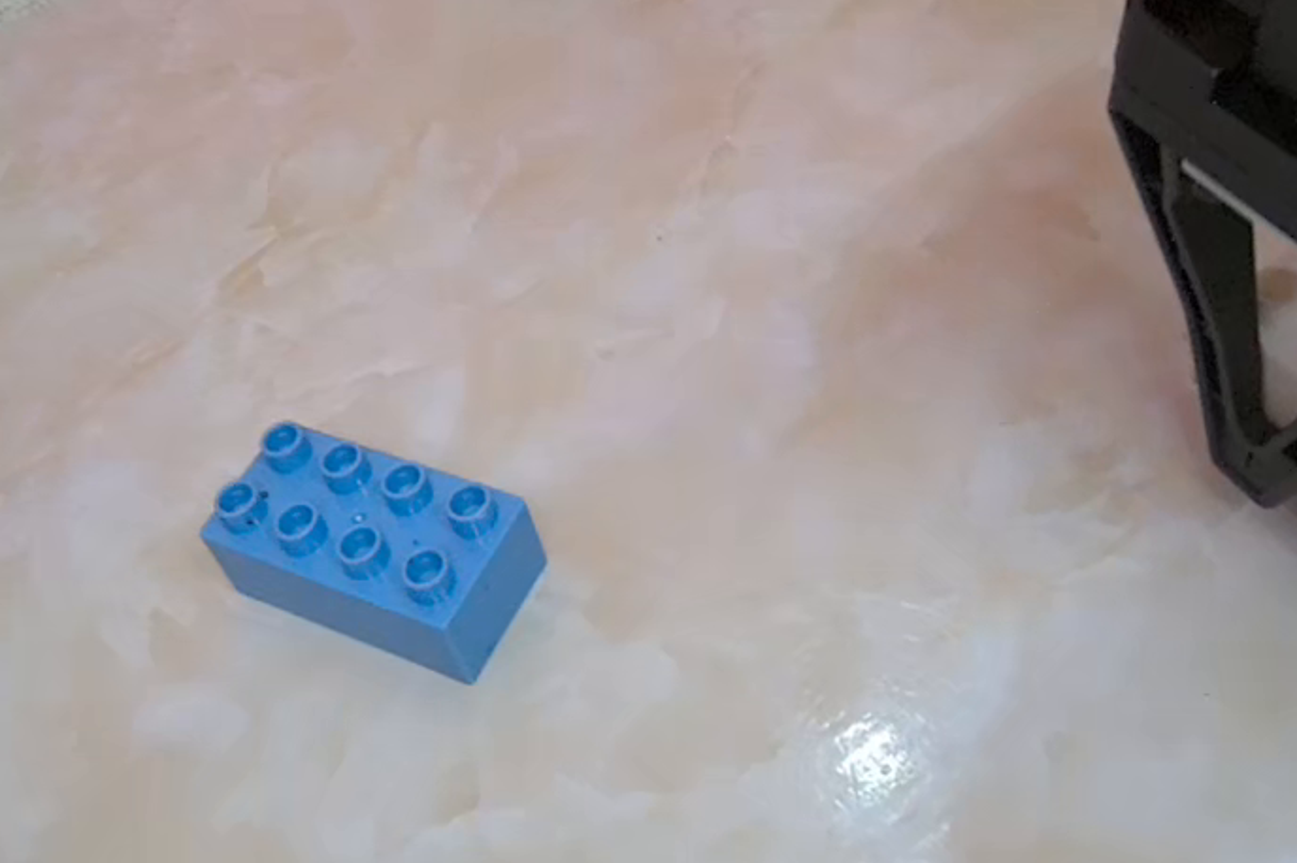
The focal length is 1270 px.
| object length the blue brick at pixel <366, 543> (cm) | 6.7 |
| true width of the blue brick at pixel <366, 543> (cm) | 3.5 |
